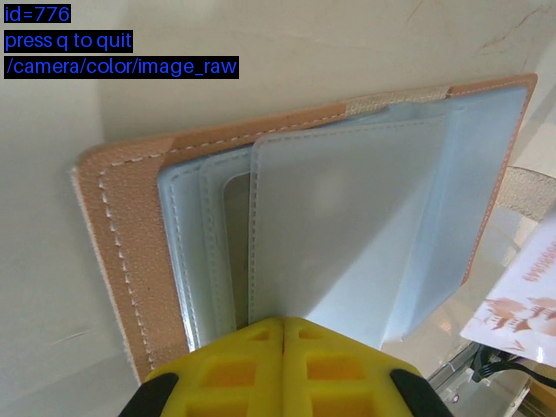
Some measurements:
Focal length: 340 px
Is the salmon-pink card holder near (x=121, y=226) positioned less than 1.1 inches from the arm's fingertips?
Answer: No.
